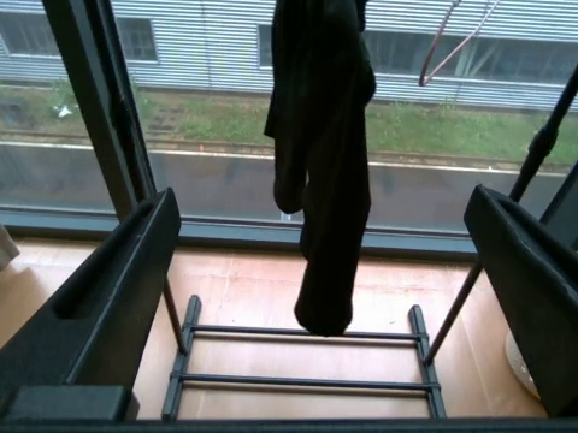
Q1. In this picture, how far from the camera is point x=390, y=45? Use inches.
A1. 43.0 inches

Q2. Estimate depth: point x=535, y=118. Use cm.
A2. 125.0 centimetres

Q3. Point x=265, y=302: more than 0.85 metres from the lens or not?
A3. yes

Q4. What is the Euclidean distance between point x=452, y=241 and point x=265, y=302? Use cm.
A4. 78.1 centimetres

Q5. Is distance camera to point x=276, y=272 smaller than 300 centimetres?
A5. yes

